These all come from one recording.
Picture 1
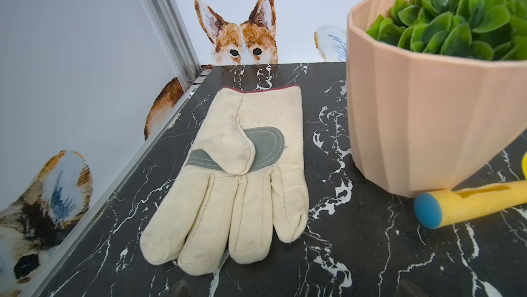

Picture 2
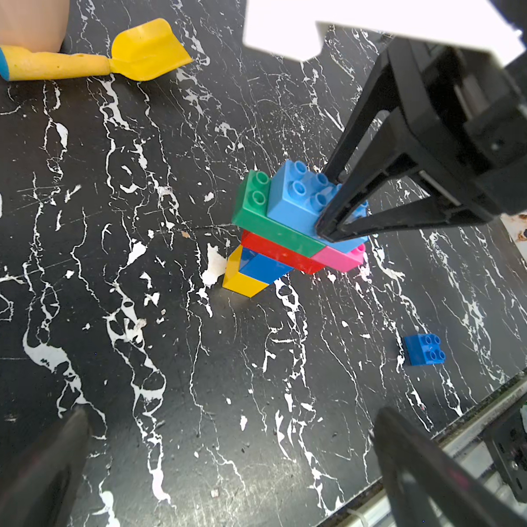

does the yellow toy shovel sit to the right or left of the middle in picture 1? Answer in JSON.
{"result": "right"}
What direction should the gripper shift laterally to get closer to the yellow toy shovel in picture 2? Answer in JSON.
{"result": "left"}
